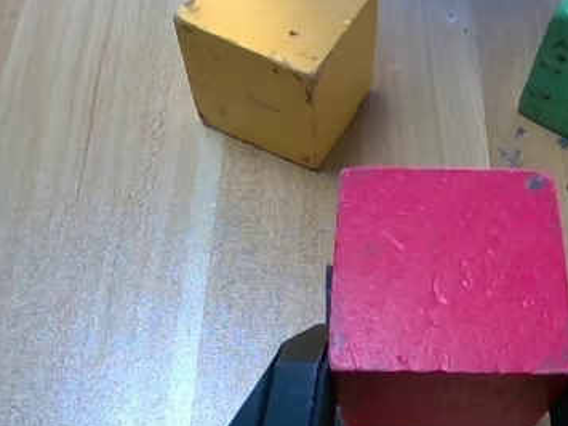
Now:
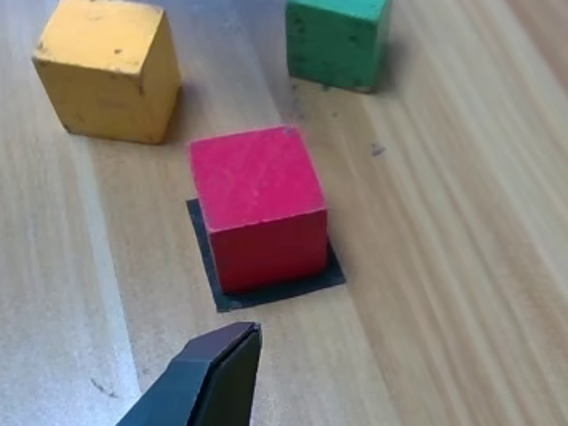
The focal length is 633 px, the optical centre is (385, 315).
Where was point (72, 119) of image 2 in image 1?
[210, 109]
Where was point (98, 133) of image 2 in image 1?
[240, 135]
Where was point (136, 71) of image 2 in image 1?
[311, 69]
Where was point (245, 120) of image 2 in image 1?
[441, 164]
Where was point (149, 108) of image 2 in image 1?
[315, 120]
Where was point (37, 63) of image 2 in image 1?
[180, 25]
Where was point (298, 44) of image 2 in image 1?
[549, 75]
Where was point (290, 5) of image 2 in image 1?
[558, 19]
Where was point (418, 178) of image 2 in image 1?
out of view
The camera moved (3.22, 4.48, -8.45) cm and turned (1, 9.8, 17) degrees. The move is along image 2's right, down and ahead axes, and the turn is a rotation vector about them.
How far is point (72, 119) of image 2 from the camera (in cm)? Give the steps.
Match in image 1: (210, 109)
Lens distortion: small
Corrected for the turn = (210, 109) rotated by (-1, -9.8, -17) degrees = (33, 187)
Parallax in y = 187 - 119 = 68 px
Pixels from centre = 187 - 315 = -128 px
Depth = (focal length * move down - pixels from centre * move ahead) / parallax = (633 * 4.48 - (-128) * (-8.45)) / 68 = (2835.84 - 1081.6) / 68 = 1754.24 / 68 = 25.8 cm
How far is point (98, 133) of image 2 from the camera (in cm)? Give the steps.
Match in image 1: (240, 135)
Lens distortion: small
Corrected for the turn = (240, 135) rotated by (-1, -9.8, -17) degrees = (74, 205)
Parallax in y = 205 - 133 = 72 px
Pixels from centre = 205 - 315 = -110 px
Depth = (focal length * move down - pixels from centre * move ahead) / parallax = (633 * 4.48 - (-110) * (-8.45)) / 72 = (2835.84 - 929.5) / 72 = 1906.34 / 72 = 26.5 cm
